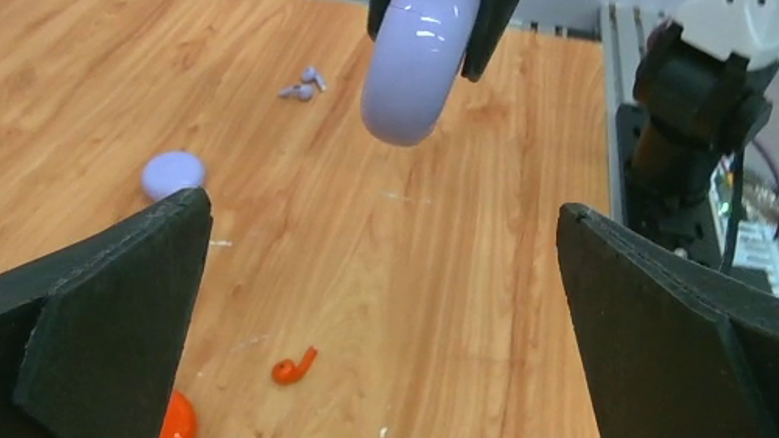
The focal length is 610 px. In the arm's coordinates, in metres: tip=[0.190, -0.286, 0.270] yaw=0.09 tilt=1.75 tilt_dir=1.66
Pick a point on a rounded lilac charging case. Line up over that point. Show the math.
Rounded lilac charging case: at (426, 27)
Spot straight below the gripper: below the image
Gap right in the image ≈ 0.010 m
Gap up in the image ≈ 0.017 m
Image right, in the arm's axes = (cos(yaw), sin(yaw)) = (cos(0.09), sin(0.09)) = (0.996, 0.090)
Image up, in the arm's axes = (-sin(yaw), cos(yaw)) = (-0.090, 0.996)
Move = gap right × image right + gap up × image up = 0.010 × (0.996, 0.090) + 0.017 × (-0.090, 0.996) = (0.008, 0.018) m
Target = tip + move = (0.190, -0.286) + (0.008, 0.018) = (0.198, -0.268) m
Length of the move = √(0.008² + 0.018²) = 0.01970 m
Already lined up (within 0.02 m)? 0.01970 < 0.02, so yes
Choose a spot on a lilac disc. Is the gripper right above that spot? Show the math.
Lilac disc: at (173, 170)
Spot straight below the gripper: below the image
Gap right in the image ≈ -0.168 m
Gap up in the image ≈ 0.247 m
Image right, in the arm's axes = (cos(yaw), sin(yaw)) = (cos(0.09), sin(0.09)) = (0.996, 0.090)
Image up, in the arm's axes = (-sin(yaw), cos(yaw)) = (-0.090, 0.996)
Move = gap right × image right + gap up × image up = -0.168 × (0.996, 0.090) + 0.247 × (-0.090, 0.996) = (-0.190, 0.231) m
Target = tip + move = (0.190, -0.286) + (-0.190, 0.231) = (0.000, -0.055) m
Length of the move = √((-0.190)² + 0.231²) = 0.299 m
Lined up (within 0.02 m)? 0.299 ≥ 0.02, so no
